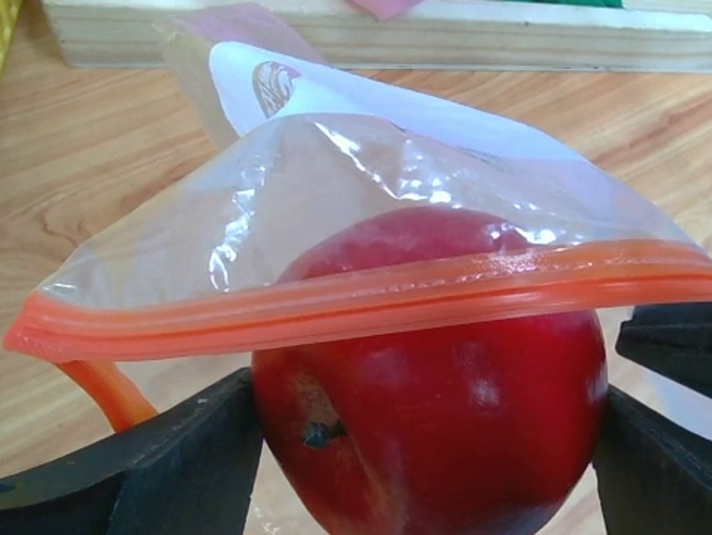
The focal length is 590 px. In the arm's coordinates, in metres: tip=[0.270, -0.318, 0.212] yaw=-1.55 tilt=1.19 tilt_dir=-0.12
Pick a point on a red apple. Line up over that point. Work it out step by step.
Red apple: at (432, 447)
Going straight down, the gripper lands at: (427, 391)
Offset right in the picture ≈ -0.013 m
Offset up in the picture ≈ -0.017 m
Picture right, in the arm's axes = (cos(yaw), sin(yaw)) = (cos(-1.55), sin(-1.55)) = (0.021, -1.000)
Picture up, in the arm's axes = (-sin(yaw), cos(yaw)) = (1.000, 0.021)
Move = offset right × picture right + offset up × picture up = -0.013 × (0.021, -1.000) + (-0.017) × (1.000, 0.021) = (-0.017, 0.013) m
New position = tip + move = (0.270, -0.318) + (-0.017, 0.013) = (0.253, -0.305) m
Distance to move = √((-0.017)² + 0.013²) = 0.021 m
Lined up already (within 0.02 m)? 0.021 ≥ 0.02, so no
